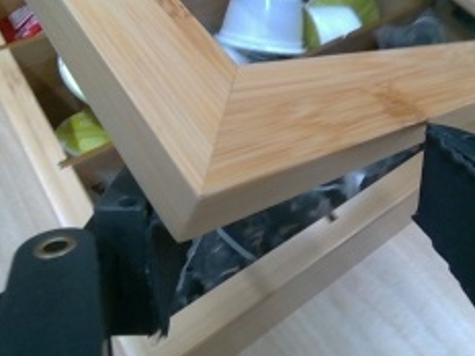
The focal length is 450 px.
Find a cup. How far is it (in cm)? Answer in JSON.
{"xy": [263, 25], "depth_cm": 22.7}
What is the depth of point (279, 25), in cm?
23.0
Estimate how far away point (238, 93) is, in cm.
8.3
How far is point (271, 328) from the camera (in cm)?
20.4
